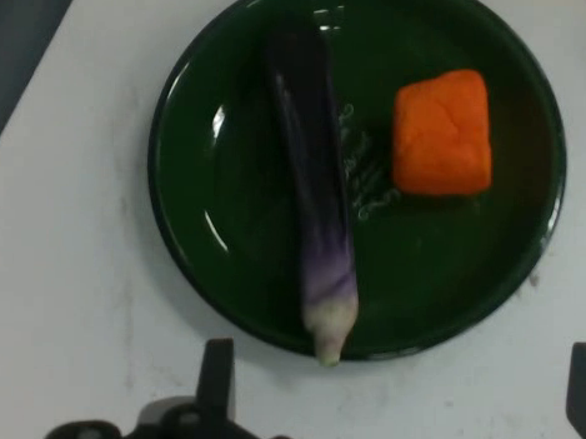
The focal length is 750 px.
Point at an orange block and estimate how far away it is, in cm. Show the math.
Pixel: (441, 133)
Opposite edges: (439, 76), (443, 194)
Size in pixels = √((443 - 439)² + (194 - 76)²) = 118 px
Physical size ≈ 6.1 cm
Depth = focal length × physical size / size in pixels = 750 × 6.1 / 118 = 38.8 cm
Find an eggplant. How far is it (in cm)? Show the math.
Pixel: (314, 195)
Opposite edges: (295, 195), (345, 188)
Size in pixels = √((345 - 295)² + (195 - 188)²) = 50 px
Physical size ≈ 2.6 cm
Depth = focal length × physical size / size in pixels = 750 × 2.6 / 50 = 39.0 cm
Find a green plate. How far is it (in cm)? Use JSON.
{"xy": [236, 138], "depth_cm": 43.5}
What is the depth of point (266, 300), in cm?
39.5
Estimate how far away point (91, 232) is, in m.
0.435
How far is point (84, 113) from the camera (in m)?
0.454
